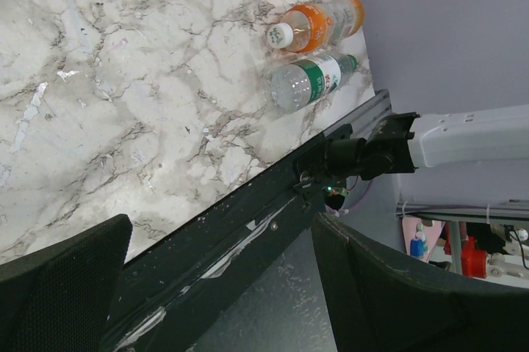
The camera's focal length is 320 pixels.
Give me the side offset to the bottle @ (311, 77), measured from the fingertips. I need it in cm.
10.9 cm right, more or less.
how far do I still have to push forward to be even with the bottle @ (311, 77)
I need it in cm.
28.7 cm.
